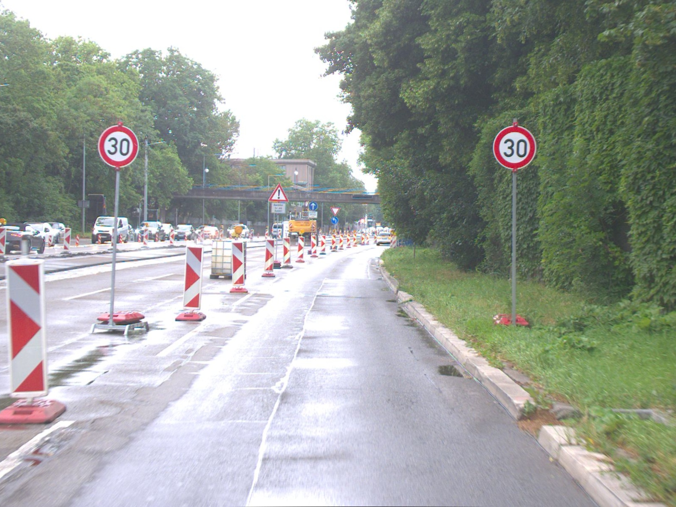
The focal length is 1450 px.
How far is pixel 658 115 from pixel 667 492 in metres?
14.2

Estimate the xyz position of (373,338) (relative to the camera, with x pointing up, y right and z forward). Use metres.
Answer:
(-1.22, 0.51, 20.94)

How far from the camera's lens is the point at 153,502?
811 cm

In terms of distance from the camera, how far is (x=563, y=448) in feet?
32.0

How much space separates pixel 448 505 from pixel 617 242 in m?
16.5

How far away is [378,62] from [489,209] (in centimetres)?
613

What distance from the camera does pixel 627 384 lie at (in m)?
13.4

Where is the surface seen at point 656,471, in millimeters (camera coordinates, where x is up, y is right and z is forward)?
(-1268, 1869, 8474)

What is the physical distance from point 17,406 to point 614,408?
4818 millimetres

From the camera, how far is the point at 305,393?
45.3 feet

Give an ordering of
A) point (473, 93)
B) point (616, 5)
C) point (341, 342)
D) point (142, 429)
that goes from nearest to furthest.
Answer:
point (142, 429), point (341, 342), point (616, 5), point (473, 93)

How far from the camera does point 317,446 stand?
10.1 m

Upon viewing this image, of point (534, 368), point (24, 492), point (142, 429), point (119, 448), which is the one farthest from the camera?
point (534, 368)

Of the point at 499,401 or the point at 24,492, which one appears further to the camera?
the point at 499,401

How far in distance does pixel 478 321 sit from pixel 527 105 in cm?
1628

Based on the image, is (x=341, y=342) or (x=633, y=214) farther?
(x=633, y=214)

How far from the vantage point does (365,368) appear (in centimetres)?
1631

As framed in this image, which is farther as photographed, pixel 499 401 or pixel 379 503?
pixel 499 401

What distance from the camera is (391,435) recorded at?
1104cm

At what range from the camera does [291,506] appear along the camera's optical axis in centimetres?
813

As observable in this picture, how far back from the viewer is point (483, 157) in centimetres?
4046

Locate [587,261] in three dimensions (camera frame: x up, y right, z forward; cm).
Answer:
(-13, 423, 2447)

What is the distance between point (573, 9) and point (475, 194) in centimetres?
1284
